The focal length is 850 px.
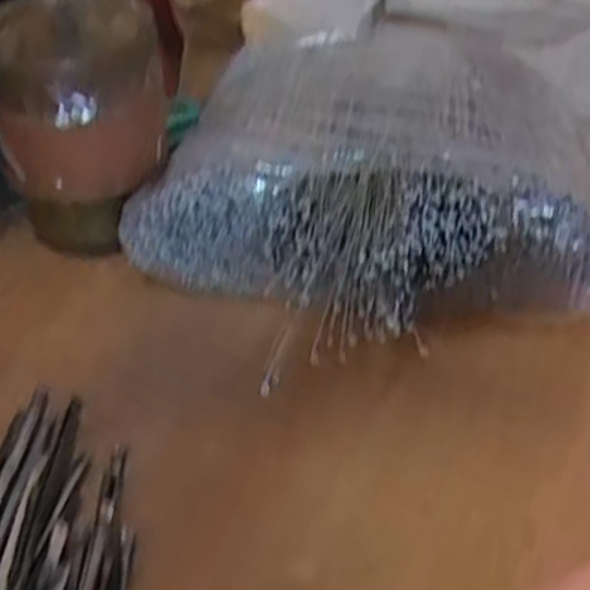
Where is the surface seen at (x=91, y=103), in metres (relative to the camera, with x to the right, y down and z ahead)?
(-0.092, -0.086, 0.395)

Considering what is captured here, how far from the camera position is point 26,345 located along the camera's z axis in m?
0.39

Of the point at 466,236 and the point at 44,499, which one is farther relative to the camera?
the point at 466,236

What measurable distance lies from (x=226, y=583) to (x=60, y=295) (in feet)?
0.63

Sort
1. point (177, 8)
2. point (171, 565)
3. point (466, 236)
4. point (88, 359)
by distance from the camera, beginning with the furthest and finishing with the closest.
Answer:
point (177, 8), point (88, 359), point (466, 236), point (171, 565)

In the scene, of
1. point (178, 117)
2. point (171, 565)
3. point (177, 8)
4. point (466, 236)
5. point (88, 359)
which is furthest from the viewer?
point (177, 8)

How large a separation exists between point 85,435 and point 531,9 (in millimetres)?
450

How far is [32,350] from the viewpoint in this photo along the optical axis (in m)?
0.39

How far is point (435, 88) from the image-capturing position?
0.44 meters

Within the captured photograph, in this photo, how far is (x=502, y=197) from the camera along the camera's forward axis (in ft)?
1.20

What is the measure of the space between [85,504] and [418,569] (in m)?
0.12

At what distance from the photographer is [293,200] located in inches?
15.01

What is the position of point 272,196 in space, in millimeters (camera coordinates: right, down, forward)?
(-10, -43, 376)

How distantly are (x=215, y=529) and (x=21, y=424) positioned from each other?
0.317ft

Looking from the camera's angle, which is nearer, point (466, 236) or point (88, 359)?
point (466, 236)

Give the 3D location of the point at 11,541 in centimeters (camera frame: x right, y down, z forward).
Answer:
(-9.8, 8.5, 29.0)

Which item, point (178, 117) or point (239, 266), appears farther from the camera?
point (178, 117)

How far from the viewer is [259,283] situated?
0.41 metres

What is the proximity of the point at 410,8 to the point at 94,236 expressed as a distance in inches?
13.41

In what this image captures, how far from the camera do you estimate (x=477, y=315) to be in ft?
1.34

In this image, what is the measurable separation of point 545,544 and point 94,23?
1.076 feet

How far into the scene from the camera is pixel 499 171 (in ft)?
1.24

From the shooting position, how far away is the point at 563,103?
0.59 metres
